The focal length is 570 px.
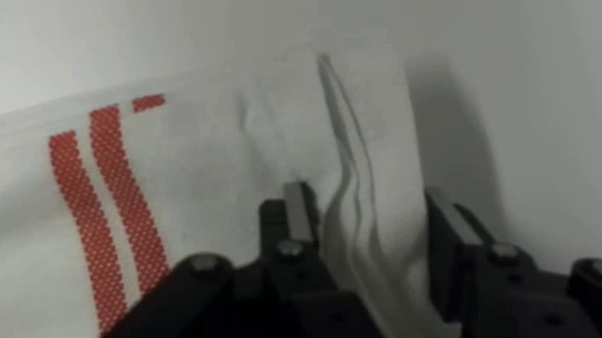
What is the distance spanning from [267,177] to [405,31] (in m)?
0.071

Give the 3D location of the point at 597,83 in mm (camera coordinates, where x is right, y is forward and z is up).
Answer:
(96, 194, 28)

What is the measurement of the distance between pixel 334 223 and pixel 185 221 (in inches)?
2.07

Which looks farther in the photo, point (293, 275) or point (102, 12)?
point (102, 12)

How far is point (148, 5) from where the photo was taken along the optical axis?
0.709ft

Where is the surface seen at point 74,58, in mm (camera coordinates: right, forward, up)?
(-88, 217, 43)

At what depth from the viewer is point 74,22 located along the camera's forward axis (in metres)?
0.219

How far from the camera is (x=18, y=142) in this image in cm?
19.7

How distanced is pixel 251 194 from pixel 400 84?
0.060m

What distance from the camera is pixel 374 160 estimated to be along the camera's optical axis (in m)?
0.172

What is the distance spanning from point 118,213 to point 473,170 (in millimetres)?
121

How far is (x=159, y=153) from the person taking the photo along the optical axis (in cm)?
19.2

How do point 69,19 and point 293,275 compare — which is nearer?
point 293,275

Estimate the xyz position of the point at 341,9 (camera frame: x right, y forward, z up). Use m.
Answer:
(0.014, 0.207, 0.057)

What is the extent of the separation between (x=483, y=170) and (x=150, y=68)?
0.125m

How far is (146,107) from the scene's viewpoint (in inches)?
7.68

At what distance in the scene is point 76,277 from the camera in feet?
0.641

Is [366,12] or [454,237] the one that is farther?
[366,12]

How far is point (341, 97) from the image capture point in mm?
179

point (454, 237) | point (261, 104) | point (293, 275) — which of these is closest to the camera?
point (293, 275)

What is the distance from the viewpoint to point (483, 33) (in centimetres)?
20.0

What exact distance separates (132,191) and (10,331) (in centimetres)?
6.8

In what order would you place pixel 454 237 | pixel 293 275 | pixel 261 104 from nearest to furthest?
1. pixel 293 275
2. pixel 454 237
3. pixel 261 104
